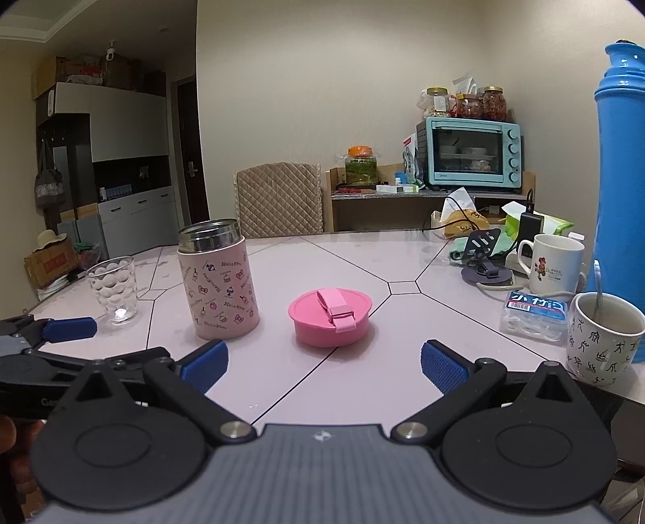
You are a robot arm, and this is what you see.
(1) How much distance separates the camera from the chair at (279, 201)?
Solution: 136cm.
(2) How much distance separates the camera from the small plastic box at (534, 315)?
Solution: 26cm.
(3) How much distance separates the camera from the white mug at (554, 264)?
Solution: 30cm.
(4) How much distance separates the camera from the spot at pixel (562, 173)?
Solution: 77cm.
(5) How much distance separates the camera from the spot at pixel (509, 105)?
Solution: 101cm.
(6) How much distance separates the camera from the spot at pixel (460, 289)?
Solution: 40cm.
